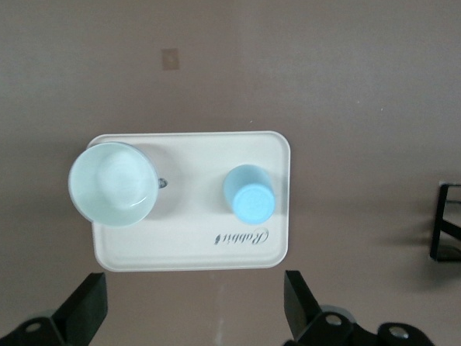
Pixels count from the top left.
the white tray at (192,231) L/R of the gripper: left
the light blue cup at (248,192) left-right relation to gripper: right
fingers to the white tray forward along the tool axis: 12.2 in
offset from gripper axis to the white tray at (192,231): 1.1 in left / 2.9 in down
